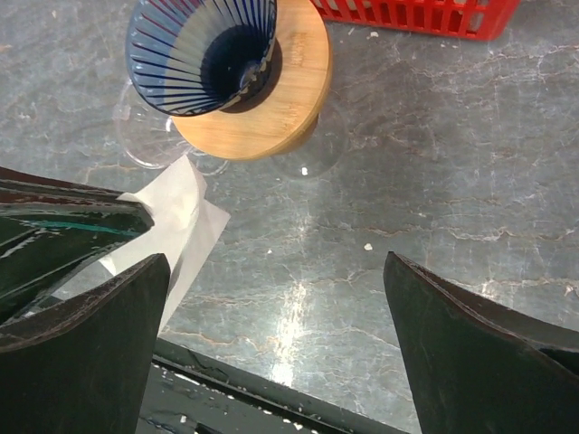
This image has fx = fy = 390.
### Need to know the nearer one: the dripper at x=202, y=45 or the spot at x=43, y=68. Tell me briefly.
Should be the dripper at x=202, y=45.

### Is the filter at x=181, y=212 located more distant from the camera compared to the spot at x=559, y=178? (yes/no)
No

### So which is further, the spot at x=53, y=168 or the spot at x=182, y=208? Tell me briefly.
The spot at x=53, y=168 is more distant.

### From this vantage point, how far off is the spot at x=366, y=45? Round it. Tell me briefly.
38 cm, roughly.

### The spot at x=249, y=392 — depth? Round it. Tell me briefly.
About 39 cm.

